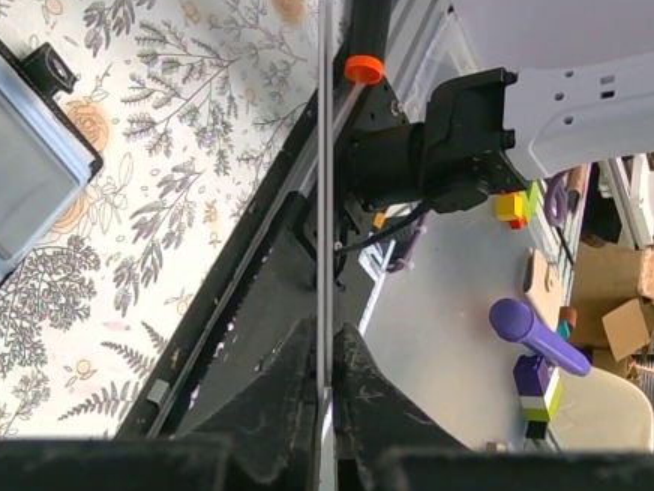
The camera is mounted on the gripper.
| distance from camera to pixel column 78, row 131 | 13.3 in |
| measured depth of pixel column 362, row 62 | 21.2 in |
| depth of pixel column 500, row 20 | 29.5 in |
